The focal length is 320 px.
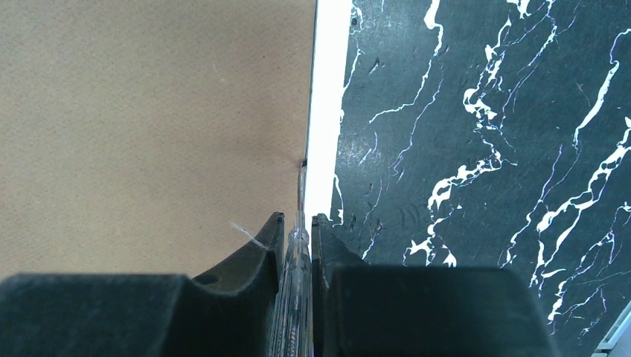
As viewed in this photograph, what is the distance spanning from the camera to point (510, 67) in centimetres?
21.5

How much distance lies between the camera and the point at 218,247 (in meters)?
0.226

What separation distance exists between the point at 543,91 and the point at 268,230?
0.224 metres

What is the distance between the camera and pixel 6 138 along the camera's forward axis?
18.1cm

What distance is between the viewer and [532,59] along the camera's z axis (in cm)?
21.5

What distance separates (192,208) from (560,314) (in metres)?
0.375

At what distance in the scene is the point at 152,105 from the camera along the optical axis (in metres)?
0.183

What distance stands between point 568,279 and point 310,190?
0.903ft

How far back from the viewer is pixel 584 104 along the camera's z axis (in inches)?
9.17

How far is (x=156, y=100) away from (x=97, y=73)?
3.2 cm

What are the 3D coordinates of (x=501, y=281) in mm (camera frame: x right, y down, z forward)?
(19, 10, 33)

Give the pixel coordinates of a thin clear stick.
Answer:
(295, 253)

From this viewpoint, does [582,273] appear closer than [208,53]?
No

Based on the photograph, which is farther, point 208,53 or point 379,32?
point 379,32

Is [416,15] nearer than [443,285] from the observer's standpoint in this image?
No

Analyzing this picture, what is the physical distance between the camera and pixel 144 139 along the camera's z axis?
19.0cm

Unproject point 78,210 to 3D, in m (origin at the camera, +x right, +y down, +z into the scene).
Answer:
(-0.152, 0.019, 0.204)

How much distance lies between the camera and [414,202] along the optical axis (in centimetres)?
25.3
